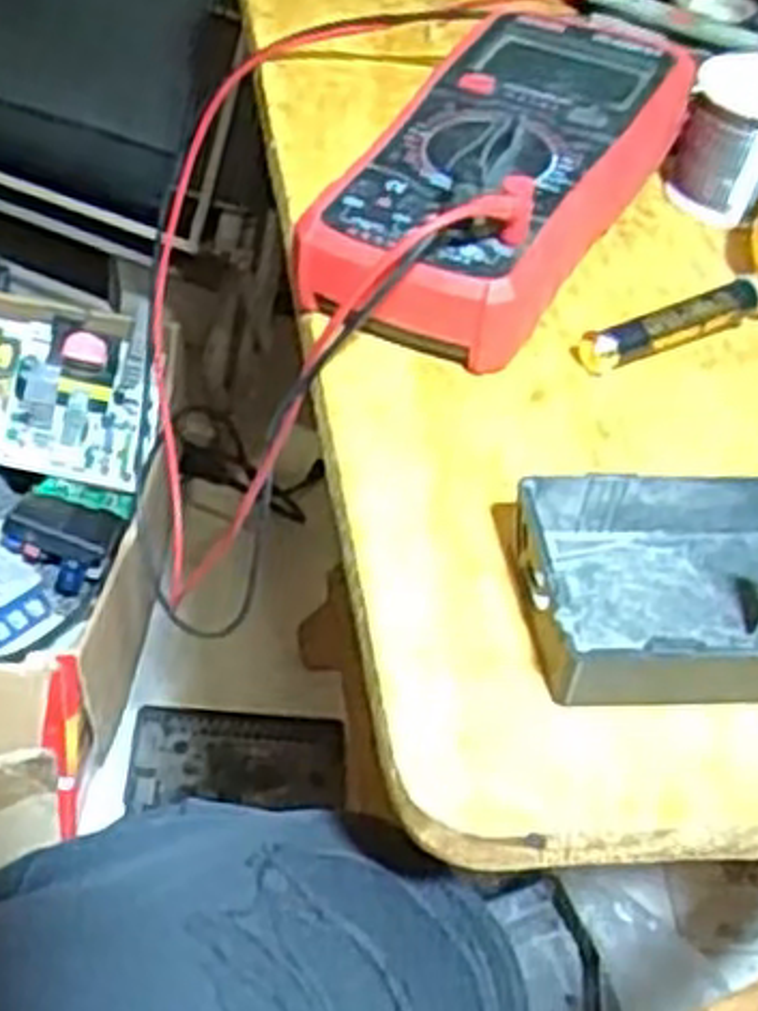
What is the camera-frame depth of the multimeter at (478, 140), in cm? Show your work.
Edge pixels: (613, 23), (379, 327)
Actual size across the line of sight: about 14.6 cm
Apparent size = sqrt((613 - 379)^2 + (327 - 23)^2) = 384 px
Focal length: about 1370 px
Distance from the camera = focal length * actual size / apparent size = 1370 * 14.6 / 384 = 52.1 cm
